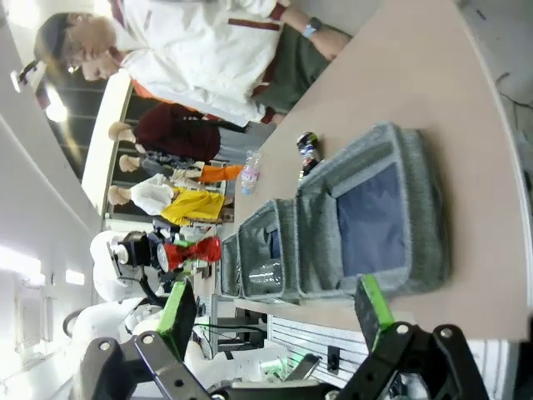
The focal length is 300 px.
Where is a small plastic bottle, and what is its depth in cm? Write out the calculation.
Location: (251, 172)
Endpoints: (244, 193), (256, 151)
Size in pixels = sqrt((256 - 244)^2 + (193 - 151)^2) = 44 px
Physical size: about 17.0 cm
Distance from the camera = focal length * physical size / size in pixels = 300 * 17.0 / 44 = 115.9 cm
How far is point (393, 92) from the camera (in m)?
0.462
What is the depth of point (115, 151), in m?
5.502
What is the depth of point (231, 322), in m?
2.717
